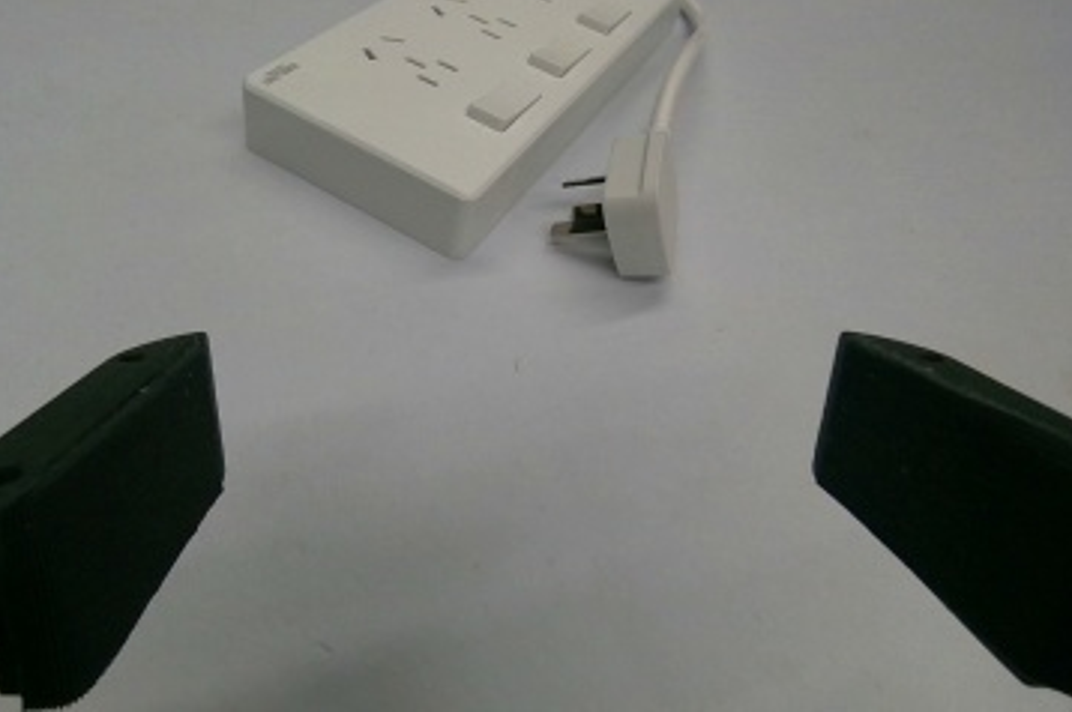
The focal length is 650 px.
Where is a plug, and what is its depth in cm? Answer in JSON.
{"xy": [624, 228], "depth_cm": 19.1}
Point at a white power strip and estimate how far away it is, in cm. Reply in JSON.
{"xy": [426, 106], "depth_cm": 20.8}
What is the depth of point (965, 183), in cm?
27.8
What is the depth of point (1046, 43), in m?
0.393
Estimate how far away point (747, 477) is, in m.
0.171
